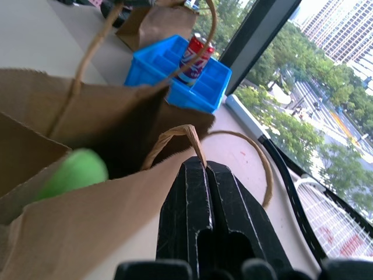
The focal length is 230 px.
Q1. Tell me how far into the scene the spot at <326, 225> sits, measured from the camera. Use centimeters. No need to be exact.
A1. 44 centimeters

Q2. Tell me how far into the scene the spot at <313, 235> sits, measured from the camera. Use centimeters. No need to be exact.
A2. 39 centimeters

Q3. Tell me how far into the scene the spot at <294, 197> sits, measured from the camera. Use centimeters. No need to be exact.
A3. 44 centimeters

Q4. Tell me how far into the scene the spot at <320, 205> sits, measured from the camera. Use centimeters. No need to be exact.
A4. 48 centimeters

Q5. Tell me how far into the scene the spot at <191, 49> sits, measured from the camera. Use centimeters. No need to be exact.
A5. 50 centimeters

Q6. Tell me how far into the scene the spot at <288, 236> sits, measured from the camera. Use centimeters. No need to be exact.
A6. 39 centimeters

